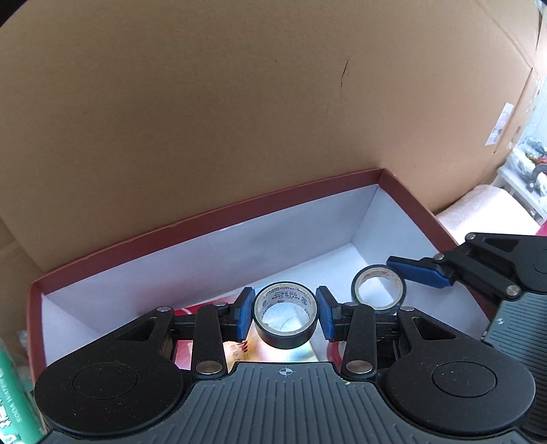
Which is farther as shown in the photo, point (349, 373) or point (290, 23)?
point (290, 23)

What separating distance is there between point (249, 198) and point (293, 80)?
0.076 meters

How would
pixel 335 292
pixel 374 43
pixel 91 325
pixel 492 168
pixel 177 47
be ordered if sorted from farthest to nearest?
pixel 492 168 > pixel 335 292 > pixel 91 325 > pixel 374 43 > pixel 177 47

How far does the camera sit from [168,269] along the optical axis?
0.528 feet

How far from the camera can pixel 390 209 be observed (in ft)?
0.663

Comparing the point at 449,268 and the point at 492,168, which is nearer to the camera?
the point at 449,268

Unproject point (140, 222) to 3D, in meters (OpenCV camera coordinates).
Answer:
(-0.083, -0.005, 0.133)

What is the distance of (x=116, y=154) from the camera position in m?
0.098

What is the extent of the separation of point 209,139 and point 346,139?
0.094 meters

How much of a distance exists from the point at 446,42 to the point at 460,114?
0.109 metres

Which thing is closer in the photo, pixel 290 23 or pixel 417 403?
pixel 417 403

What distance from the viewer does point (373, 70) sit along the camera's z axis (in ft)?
0.427

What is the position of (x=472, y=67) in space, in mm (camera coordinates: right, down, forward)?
(189, -165, 163)

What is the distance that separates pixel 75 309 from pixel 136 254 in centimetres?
7.6

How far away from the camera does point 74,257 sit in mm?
119

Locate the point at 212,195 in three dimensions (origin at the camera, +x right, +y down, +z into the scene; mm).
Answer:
(-42, -21, 147)

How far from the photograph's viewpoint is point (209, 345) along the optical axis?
0.236 ft

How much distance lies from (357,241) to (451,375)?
217mm

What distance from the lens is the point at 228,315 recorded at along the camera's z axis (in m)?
0.107

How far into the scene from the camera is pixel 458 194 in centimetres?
41.2

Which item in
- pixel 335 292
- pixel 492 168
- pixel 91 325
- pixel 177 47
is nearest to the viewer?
pixel 177 47

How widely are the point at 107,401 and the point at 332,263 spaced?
0.238 m

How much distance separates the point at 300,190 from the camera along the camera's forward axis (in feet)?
0.567
